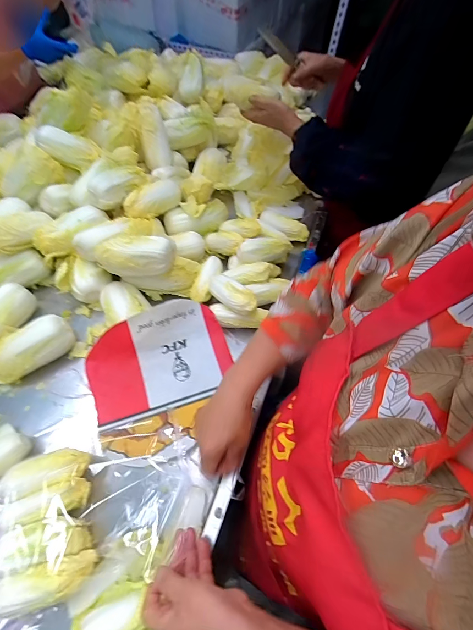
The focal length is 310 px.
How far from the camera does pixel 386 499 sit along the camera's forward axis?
0.199 metres

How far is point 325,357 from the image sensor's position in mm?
292

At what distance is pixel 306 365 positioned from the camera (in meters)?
0.326

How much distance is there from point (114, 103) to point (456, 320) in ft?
3.281

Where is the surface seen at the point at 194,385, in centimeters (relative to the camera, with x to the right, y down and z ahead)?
(-7.5, 12.7, 55.6)

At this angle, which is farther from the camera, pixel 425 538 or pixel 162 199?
pixel 162 199

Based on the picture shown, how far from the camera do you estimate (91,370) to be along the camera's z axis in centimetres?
54.4

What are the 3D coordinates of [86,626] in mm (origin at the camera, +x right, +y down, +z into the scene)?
(-185, 383, 380)

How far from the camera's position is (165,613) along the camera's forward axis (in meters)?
0.324

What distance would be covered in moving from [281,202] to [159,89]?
45.7 cm

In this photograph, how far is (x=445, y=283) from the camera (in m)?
0.203

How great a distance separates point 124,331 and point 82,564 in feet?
1.077

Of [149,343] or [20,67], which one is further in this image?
[20,67]

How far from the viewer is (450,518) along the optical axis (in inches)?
6.63

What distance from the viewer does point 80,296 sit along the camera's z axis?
0.611 meters

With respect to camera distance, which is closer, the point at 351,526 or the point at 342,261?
the point at 351,526

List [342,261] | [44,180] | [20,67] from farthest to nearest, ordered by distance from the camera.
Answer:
[20,67], [44,180], [342,261]

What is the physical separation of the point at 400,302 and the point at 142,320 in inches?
16.99

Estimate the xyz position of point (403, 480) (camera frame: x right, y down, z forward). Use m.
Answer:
(0.105, 0.104, 0.193)

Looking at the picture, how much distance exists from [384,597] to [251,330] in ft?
1.494

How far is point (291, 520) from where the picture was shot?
1.045 ft

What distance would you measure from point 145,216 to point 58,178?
0.228 meters

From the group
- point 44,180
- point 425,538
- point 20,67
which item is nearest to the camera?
point 425,538
